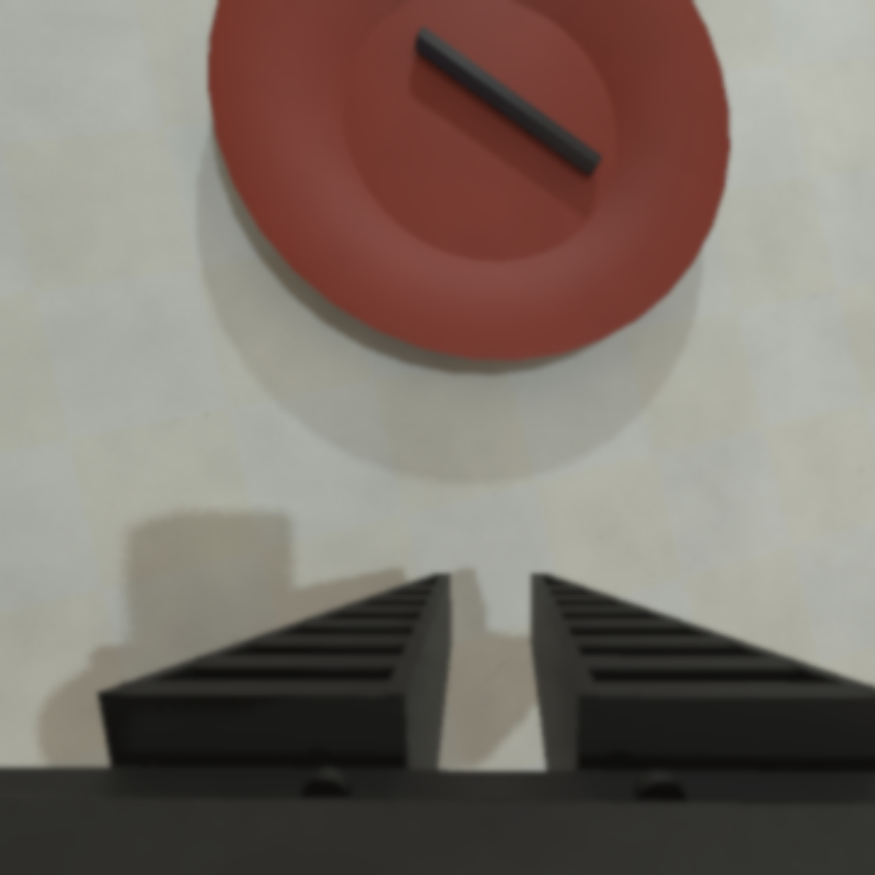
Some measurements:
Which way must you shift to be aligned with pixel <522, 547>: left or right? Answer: Right
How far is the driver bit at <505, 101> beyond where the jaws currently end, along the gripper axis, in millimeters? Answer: 63 millimeters
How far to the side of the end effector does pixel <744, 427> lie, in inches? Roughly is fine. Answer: Right by 4 inches
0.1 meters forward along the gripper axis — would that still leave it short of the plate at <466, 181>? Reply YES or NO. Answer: NO
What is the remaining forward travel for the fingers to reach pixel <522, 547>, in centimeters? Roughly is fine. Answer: 4 centimeters
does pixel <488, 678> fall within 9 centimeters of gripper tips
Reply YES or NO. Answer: YES
